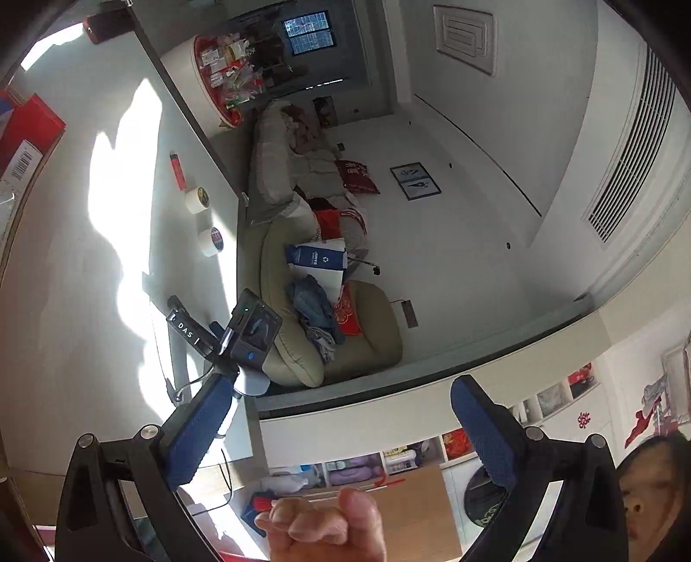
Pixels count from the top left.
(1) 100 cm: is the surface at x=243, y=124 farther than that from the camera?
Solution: Yes.
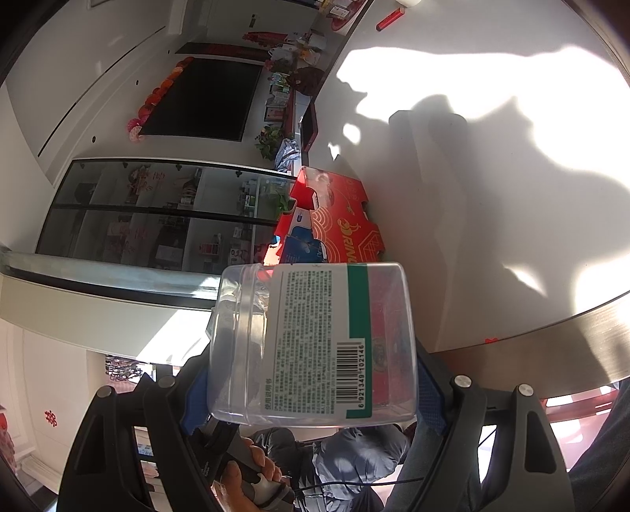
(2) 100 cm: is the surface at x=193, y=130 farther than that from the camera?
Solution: Yes.
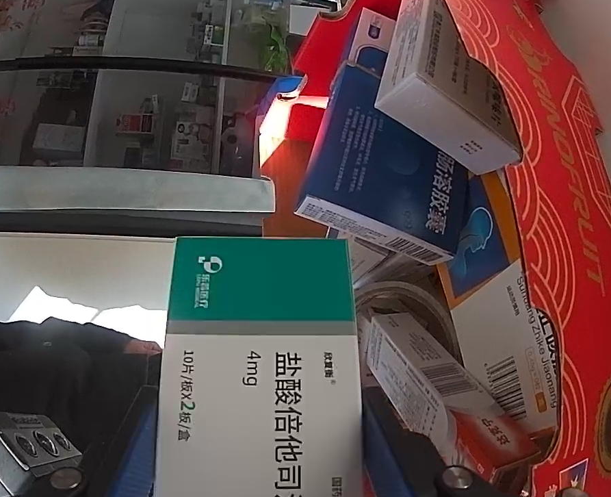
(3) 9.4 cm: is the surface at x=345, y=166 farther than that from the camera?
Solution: Yes.
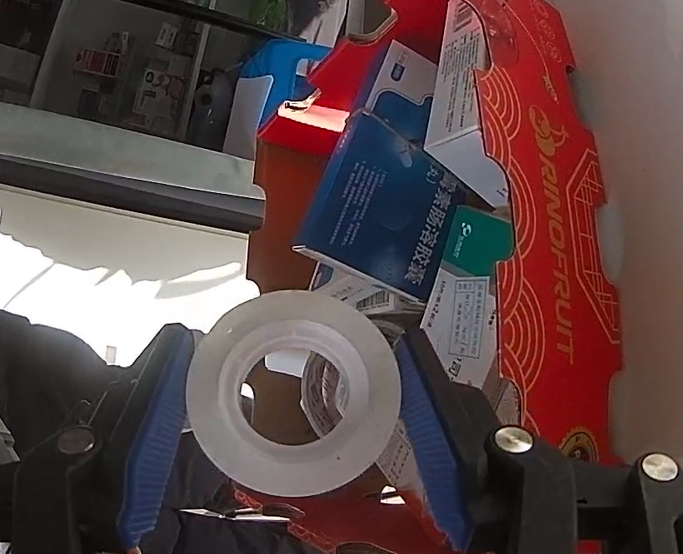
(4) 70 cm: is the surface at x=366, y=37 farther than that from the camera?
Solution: No.
